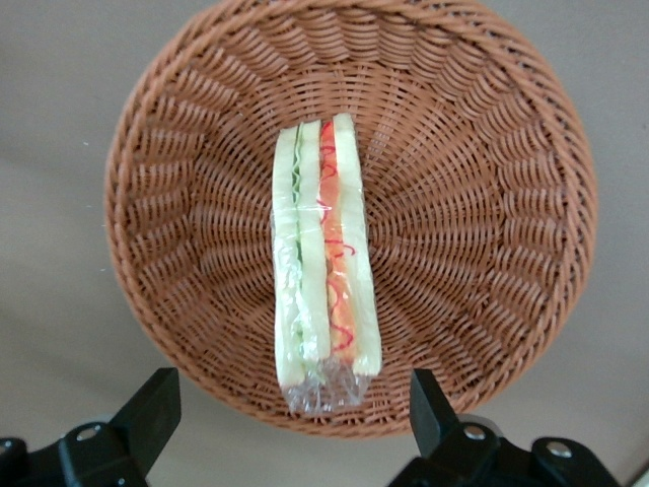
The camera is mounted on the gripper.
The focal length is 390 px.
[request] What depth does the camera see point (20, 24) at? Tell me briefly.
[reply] 0.261 meters.
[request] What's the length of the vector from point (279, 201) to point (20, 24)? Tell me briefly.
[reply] Around 0.221 meters.
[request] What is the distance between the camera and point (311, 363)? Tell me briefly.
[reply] Maybe 0.180 meters.
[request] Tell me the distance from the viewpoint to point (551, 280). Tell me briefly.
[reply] Estimated at 0.239 meters.
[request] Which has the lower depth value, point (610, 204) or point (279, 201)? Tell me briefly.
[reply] Point (279, 201) is nearer the lens.
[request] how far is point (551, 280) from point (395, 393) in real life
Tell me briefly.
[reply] Straight line: 0.136 meters.
